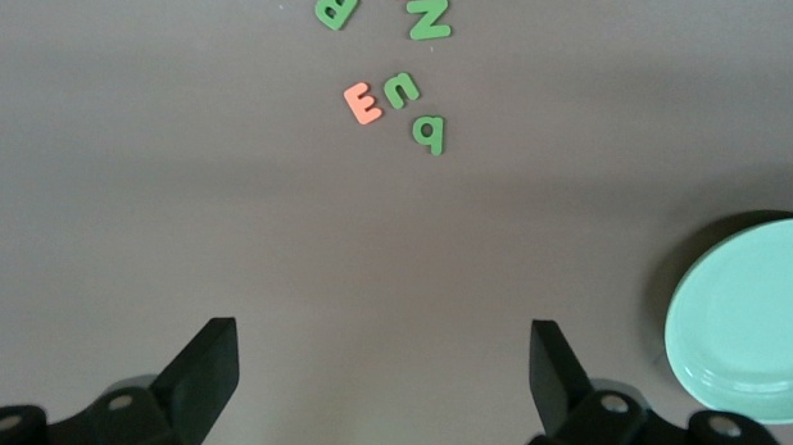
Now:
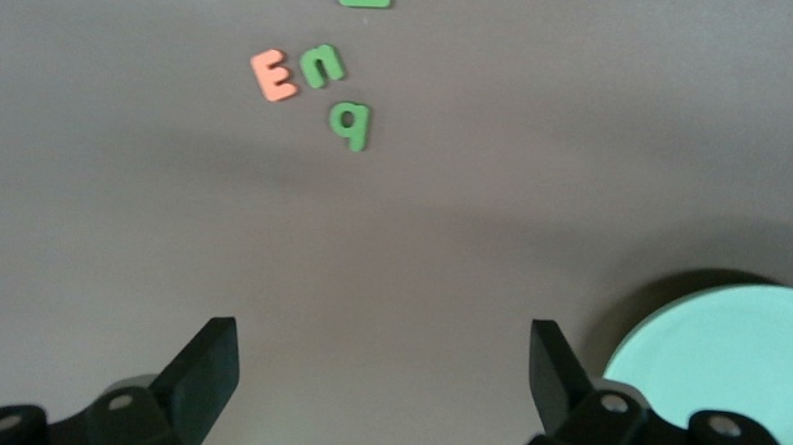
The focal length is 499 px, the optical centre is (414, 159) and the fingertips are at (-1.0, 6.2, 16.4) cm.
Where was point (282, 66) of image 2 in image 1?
[369, 94]
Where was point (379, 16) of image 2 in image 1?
[443, 43]
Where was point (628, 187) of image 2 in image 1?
[666, 152]
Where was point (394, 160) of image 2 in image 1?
[468, 158]
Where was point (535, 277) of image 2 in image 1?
[597, 239]
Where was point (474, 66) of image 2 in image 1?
[524, 72]
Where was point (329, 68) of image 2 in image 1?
[407, 91]
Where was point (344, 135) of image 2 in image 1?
[426, 144]
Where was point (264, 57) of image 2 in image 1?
[354, 89]
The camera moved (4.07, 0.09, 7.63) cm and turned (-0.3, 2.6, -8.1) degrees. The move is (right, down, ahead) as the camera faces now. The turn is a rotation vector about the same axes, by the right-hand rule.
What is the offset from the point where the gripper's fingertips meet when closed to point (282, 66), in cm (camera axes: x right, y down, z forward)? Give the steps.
Same point in image 1: (369, 94)
Lens distortion: small
Without the rotation = (369, 94) rotated by (0.3, -2.6, 8.1) degrees = (356, 84)
Parallax in x = 356 - 282 = 74 px
Pixels from centre = 356 - 414 = -58 px
Depth = (focal length * move right - pixels from centre * move ahead) / parallax = (499 * 4.07 - (-58) * 7.63) / 74 = (2030.93 - (-442.54)) / 74 = 2473.47 / 74 = 33.4 cm
Right of the camera = (x - centre x) * depth / focal length = (282 - 414) * 33.4 / 499 = -8.8 cm
Down from the camera = (y - centre y) * depth / focal length = (66 - 159) * 33.4 / 499 = -6.2 cm
Offset = (right, down, depth) - fingertips = (-8.8, -6.2, 33.4) - (-1.0, 6.2, 16.4) = (-7.8, -12.4, 17.0) cm
Would closing now pinch that exact spot? no
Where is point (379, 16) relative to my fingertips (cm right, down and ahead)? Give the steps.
Same point in image 1: (443, 43)
Lens distortion: small
Without the rotation = (443, 43) rotated by (0.3, -2.6, 8.1) degrees = (437, 44)
Parallax in x = 437 - 379 = 58 px
Pixels from centre = 437 - 414 = 23 px
Depth = (focal length * move right - pixels from centre * move ahead) / parallax = (499 * 4.07 - 23 * 7.63) / 58 = (2030.93 - 175.49) / 58 = 1855.44 / 58 = 32.0 cm
Right of the camera = (x - centre x) * depth / focal length = (379 - 414) * 32.0 / 499 = -2.2 cm
Down from the camera = (y - centre y) * depth / focal length = (16 - 159) * 32.0 / 499 = -9.2 cm
Offset = (right, down, depth) - fingertips = (-2.2, -9.2, 32.0) - (-1.0, 6.2, 16.4) = (-1.2, -15.4, 15.6) cm
Would closing now pinch that exact spot? no
